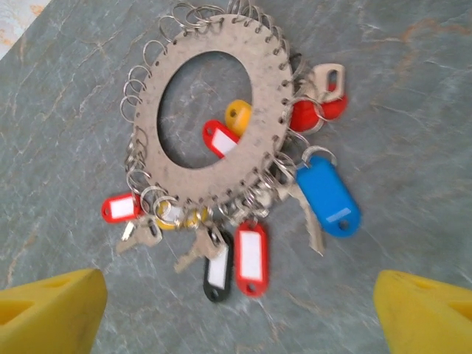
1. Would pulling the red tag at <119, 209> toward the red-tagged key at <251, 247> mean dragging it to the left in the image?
no
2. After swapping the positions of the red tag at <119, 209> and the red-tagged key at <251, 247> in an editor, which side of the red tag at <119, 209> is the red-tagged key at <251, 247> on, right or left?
left
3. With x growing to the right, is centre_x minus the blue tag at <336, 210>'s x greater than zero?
no
